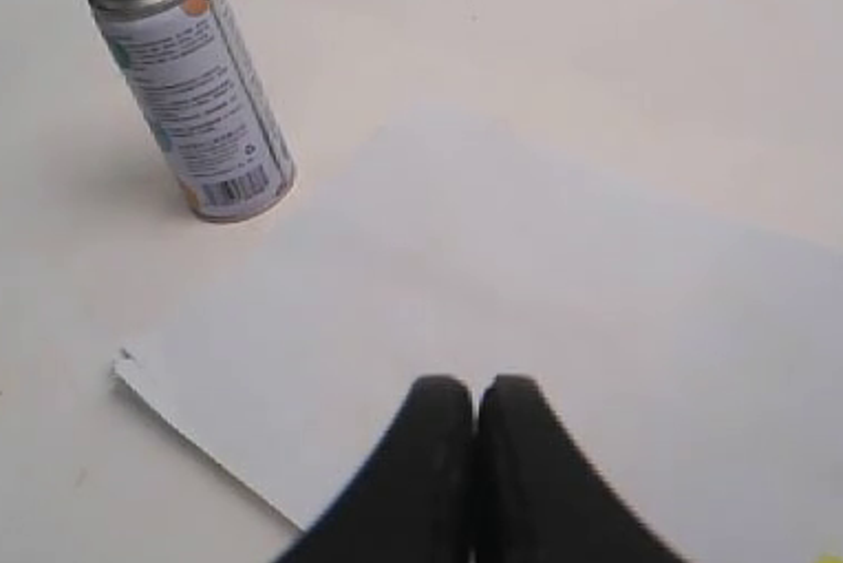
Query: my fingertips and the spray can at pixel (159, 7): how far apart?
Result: 15.9 inches.
